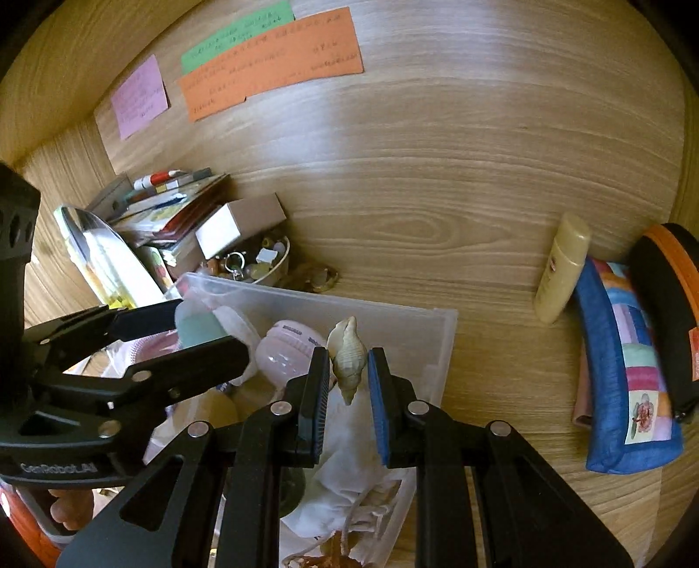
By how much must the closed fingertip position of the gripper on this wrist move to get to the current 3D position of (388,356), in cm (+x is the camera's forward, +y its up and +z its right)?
(6.7, -1.2, 3.1)

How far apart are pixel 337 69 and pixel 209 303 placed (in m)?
0.24

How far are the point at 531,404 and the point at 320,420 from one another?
7.12 inches

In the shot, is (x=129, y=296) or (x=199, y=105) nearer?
(x=199, y=105)

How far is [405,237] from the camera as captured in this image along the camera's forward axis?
0.26 meters

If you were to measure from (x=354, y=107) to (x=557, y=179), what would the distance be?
7.18 inches

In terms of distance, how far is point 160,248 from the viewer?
0.24 metres

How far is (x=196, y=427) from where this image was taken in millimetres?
64

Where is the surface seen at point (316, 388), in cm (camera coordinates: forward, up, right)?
(9.0, -3.4, -1.0)

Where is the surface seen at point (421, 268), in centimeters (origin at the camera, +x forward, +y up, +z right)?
(27.6, 2.4, 8.0)

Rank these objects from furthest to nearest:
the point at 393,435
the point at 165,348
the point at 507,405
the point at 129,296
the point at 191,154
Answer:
the point at 129,296 → the point at 191,154 → the point at 165,348 → the point at 507,405 → the point at 393,435

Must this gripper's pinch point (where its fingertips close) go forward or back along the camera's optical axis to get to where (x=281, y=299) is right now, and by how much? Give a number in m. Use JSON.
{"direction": "forward", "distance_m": 0.065}

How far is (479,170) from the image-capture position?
18.8 cm

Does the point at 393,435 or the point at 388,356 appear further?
the point at 388,356

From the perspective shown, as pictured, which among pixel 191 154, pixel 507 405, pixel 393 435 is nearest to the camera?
pixel 393 435

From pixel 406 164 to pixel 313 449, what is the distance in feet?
0.71

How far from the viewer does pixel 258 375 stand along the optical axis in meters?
0.21

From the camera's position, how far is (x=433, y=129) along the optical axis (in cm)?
17.9

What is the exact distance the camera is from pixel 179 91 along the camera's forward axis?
203 mm

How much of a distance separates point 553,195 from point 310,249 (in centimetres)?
26.1

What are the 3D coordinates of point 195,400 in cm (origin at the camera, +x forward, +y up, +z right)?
(14.3, -7.0, -9.5)

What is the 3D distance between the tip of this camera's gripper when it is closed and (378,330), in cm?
5.5

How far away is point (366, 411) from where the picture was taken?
12.3 cm

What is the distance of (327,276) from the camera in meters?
0.30

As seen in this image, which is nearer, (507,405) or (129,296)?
(507,405)

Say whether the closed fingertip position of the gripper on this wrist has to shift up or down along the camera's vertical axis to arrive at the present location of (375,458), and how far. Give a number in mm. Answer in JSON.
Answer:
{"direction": "down", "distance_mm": 42}
